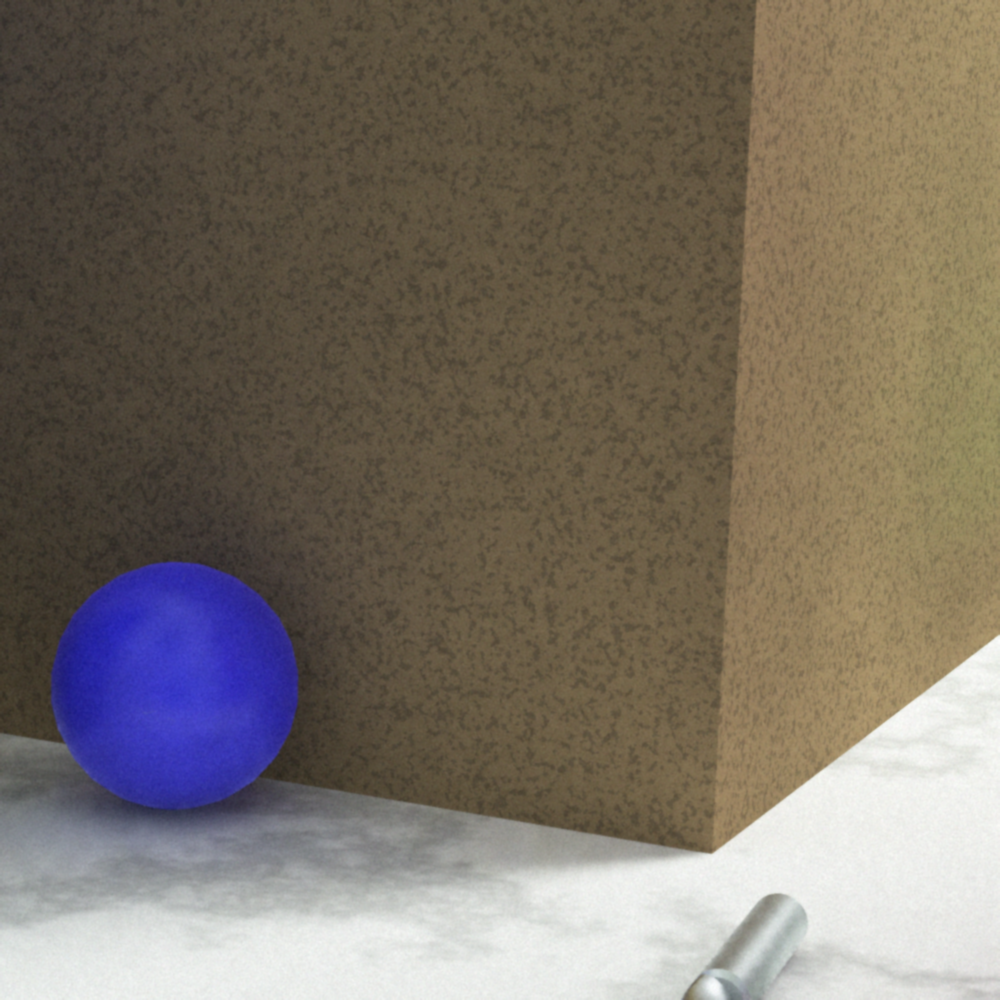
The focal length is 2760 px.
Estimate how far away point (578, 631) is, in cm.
47.2
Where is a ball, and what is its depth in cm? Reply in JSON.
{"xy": [174, 685], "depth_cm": 46.0}
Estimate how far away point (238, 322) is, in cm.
49.1
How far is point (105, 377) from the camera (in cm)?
50.4
